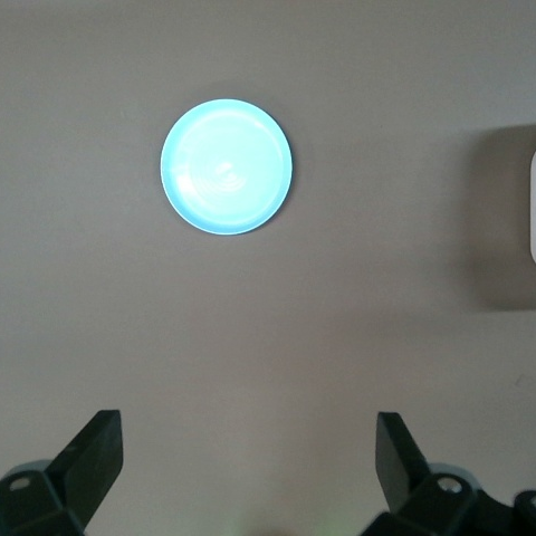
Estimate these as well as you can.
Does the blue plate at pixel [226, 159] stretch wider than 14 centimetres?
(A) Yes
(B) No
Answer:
A
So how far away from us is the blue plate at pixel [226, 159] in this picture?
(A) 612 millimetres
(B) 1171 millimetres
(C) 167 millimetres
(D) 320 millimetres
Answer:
A
